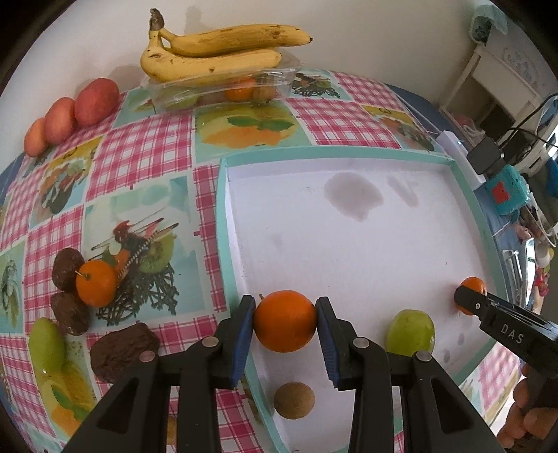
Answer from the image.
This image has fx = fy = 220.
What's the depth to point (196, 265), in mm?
Maybe 146 millimeters.

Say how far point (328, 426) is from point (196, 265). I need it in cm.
Close to 15.7 centimeters.

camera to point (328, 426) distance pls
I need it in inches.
Approximately 4.5 inches.

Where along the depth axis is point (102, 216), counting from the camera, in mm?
143 millimeters from the camera.

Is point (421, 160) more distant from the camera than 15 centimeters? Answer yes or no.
Yes.

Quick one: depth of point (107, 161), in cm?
Roughly 16.1 centimeters.

